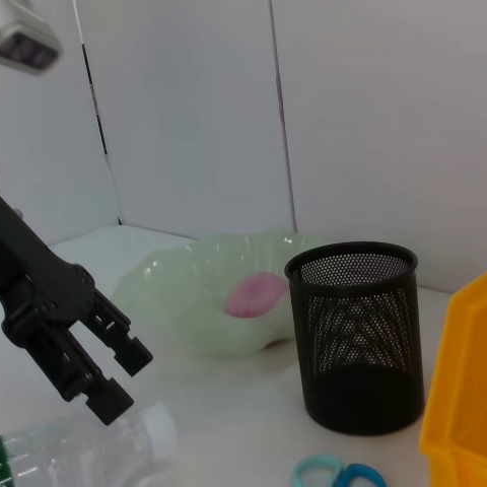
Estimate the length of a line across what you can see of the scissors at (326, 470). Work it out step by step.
Real size ≈ 4.6 cm
Edges: (294, 470), (376, 470)
Size in the image = 376 - 294 = 82 px
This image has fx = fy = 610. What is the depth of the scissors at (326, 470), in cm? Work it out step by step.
Distance = focal length * real size / size in the image = 610 * 4.6 / 82 = 34.2 cm
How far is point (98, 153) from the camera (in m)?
0.974
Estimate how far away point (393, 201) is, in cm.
58.1
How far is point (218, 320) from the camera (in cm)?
46.7
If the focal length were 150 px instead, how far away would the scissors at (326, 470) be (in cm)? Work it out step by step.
Distance = focal length * real size / size in the image = 150 * 4.6 / 82 = 8.4 cm
